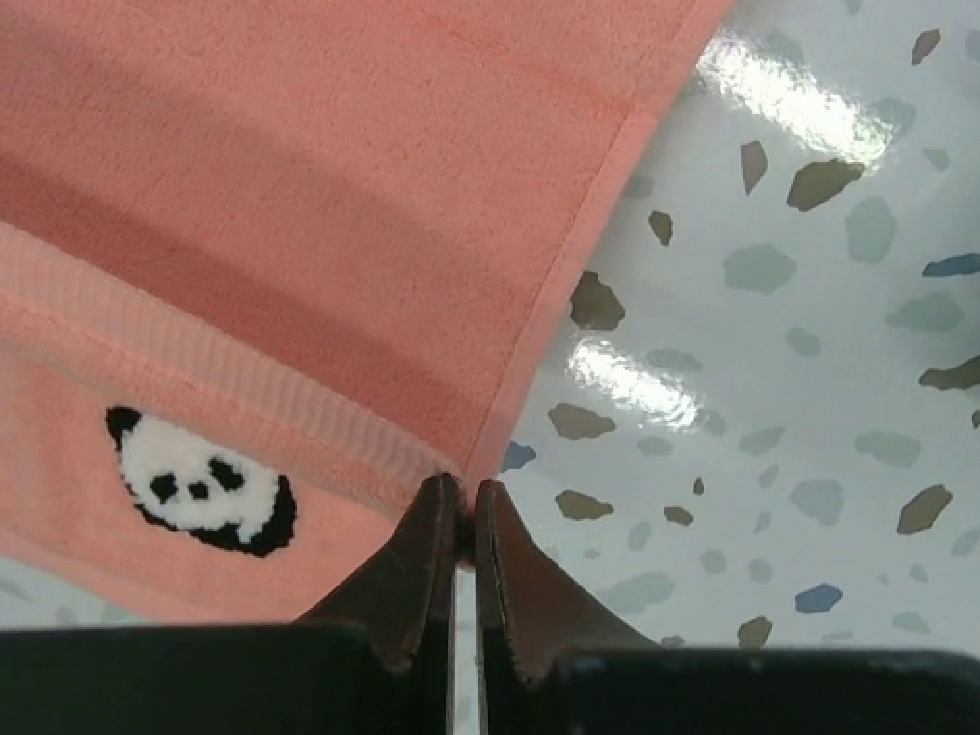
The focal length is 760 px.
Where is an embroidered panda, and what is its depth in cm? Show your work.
Location: (195, 487)
Opposite edges: (118, 456), (293, 526)
Apparent span = sqrt((293 - 118)**2 + (526 - 456)**2) = 188 px
Actual span ~ 6.2 cm
Distance from the camera = focal length * actual span / apparent span = 760 * 6.2 / 188 = 25.1 cm
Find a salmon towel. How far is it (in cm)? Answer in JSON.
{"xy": [224, 217], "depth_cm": 19.6}
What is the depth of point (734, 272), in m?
0.22
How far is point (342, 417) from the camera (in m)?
0.15
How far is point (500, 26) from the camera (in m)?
0.19
